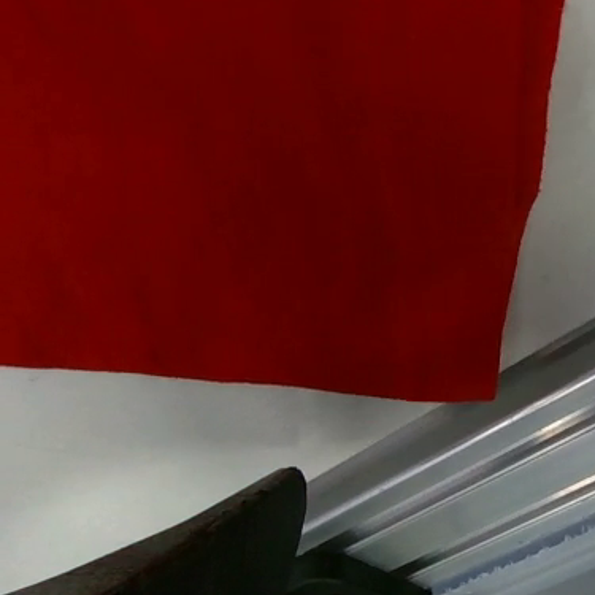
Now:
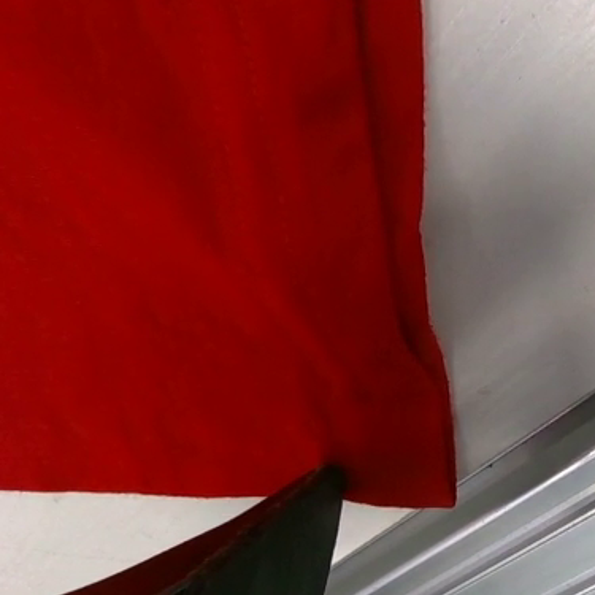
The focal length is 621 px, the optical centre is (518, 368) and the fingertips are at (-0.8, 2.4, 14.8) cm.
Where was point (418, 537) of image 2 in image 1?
[416, 446]
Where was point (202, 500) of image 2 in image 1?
[216, 384]
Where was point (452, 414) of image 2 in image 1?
[510, 301]
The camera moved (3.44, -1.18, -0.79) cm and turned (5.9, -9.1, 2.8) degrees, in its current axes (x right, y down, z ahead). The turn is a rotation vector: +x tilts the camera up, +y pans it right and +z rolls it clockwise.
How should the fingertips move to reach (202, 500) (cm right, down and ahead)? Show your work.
In image 1: (216, 384)
Lens distortion: small
Without the rotation = (216, 384) rotated by (-5.9, 9.1, -2.8) degrees = (331, 457)
Disparity in x = 331 - 202 = 129 px
Pixels from centre = 331 - 518 = -187 px
Depth = (focal length * move right - pixels from centre * move ahead) / disparity = (621 * 3.44 - (-187) * (-0.79)) / 129 = (2136.24 - 147.73) / 129 = 1988.51 / 129 = 15.4 cm
Right of the camera = (x - centre x) * depth / focal length = (202 - 518) * 15.4 / 621 = -7.8 cm
Down from the camera = (y - centre y) * depth / focal length = (500 - 368) * 15.4 / 621 = 3.3 cm
From the fingertips = (right, down, depth) - fingertips = (-7.8, 3.3, 15.4) - (-0.8, 2.4, 14.8) = (-7.0, 0.9, 0.6) cm
If I closed now, would that point be between the fingertips? no
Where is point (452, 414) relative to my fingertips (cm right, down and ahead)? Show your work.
In image 1: (510, 301)
Lens distortion: small
Without the rotation = (510, 301) rotated by (-5.9, 9.1, -2.8) degrees = (607, 363)
Disparity in x = 607 - 452 = 155 px
Pixels from centre = 607 - 518 = 89 px
Depth = (focal length * move right - pixels from centre * move ahead) / disparity = (621 * 3.44 - 89 * (-0.79)) / 155 = (2136.24 - (-70.31)) / 155 = 2206.55 / 155 = 14.2 cm
Right of the camera = (x - centre x) * depth / focal length = (452 - 518) * 14.2 / 621 = -1.5 cm
Down from the camera = (y - centre y) * depth / focal length = (414 - 368) * 14.2 / 621 = 1.1 cm
From the fingertips = (right, down, depth) - fingertips = (-1.5, 1.1, 14.2) - (-0.8, 2.4, 14.8) = (-0.7, -1.3, -0.6) cm
If I closed now, would that point be between the fingertips? maybe
